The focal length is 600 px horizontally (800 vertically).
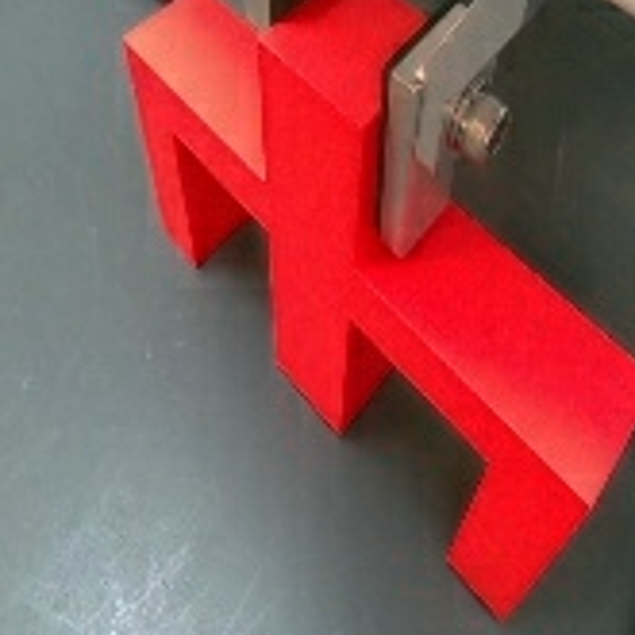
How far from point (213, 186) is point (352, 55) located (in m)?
0.10

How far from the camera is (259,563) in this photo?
18.1 cm

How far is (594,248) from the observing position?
7.83 inches

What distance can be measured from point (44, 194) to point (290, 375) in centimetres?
11.6

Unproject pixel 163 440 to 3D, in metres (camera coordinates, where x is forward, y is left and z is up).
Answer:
(0.196, 0.050, -0.030)

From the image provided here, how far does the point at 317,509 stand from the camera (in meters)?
0.19

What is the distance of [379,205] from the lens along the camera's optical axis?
0.444 feet

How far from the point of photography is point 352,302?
0.15m

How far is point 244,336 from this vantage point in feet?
0.70

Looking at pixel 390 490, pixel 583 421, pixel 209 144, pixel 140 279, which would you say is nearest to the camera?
pixel 583 421

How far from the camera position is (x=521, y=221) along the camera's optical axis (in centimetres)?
20.9

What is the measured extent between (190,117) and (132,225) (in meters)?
0.07

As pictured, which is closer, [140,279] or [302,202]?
[302,202]

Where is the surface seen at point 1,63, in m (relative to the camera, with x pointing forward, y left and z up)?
(0.265, 0.142, 0.086)

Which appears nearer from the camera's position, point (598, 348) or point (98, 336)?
point (598, 348)

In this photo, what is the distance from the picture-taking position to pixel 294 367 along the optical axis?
0.650 feet

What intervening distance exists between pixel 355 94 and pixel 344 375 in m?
0.07

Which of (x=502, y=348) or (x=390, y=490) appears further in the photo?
(x=390, y=490)

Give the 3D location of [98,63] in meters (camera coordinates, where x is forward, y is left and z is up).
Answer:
(0.267, 0.099, 0.086)

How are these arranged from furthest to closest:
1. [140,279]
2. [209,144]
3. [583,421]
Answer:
[140,279] → [209,144] → [583,421]

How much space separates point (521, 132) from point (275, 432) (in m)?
0.12

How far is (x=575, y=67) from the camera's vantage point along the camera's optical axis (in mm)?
197

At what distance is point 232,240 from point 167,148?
0.146ft
